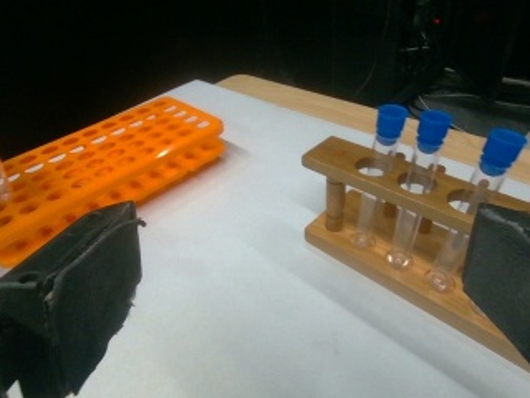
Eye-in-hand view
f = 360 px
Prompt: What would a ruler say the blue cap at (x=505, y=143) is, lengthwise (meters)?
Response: 0.024 meters

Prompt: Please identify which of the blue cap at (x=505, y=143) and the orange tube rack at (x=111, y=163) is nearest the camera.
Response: the blue cap

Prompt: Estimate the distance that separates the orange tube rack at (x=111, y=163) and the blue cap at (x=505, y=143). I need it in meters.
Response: 0.312 meters

